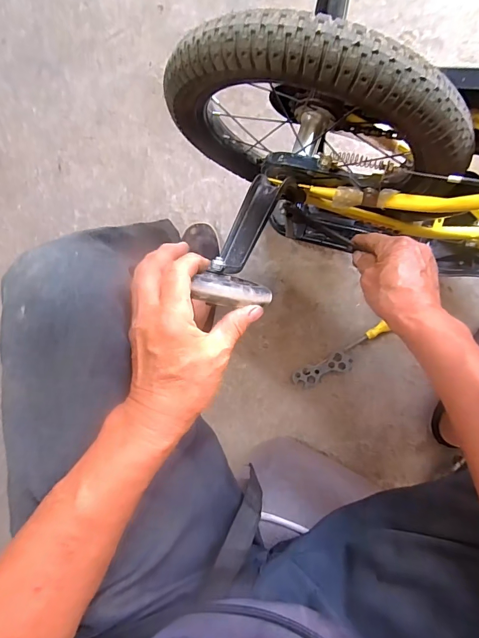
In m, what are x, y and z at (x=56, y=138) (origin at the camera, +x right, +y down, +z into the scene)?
(-0.406, -0.402, 0.825)

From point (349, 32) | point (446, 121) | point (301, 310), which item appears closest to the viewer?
point (349, 32)

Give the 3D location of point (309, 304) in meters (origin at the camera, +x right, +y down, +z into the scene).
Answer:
(0.139, -0.028, 0.740)

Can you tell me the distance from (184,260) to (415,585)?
0.324 metres

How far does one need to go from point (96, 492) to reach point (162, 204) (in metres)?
0.651

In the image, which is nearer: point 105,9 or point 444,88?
point 444,88

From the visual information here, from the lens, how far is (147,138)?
2.619 ft

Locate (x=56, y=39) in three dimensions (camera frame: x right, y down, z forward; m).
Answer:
(-0.400, -0.610, 0.811)

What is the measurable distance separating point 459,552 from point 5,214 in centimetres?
100.7

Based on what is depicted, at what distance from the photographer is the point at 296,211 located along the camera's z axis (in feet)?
1.428

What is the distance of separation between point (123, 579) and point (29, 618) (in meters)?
0.086

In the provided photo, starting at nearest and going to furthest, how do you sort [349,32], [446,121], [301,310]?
1. [349,32]
2. [446,121]
3. [301,310]

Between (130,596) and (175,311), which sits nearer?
(175,311)

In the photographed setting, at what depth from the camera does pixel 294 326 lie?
746 mm

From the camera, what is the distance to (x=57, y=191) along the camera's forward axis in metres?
0.832

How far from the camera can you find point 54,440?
0.290 meters

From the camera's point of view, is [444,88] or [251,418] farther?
[251,418]

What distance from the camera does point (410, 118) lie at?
29.2 centimetres

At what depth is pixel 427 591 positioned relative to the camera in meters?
0.296

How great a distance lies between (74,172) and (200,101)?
536 millimetres

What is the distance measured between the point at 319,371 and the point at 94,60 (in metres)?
0.812

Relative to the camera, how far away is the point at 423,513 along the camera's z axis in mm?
344

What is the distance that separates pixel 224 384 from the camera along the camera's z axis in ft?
2.517
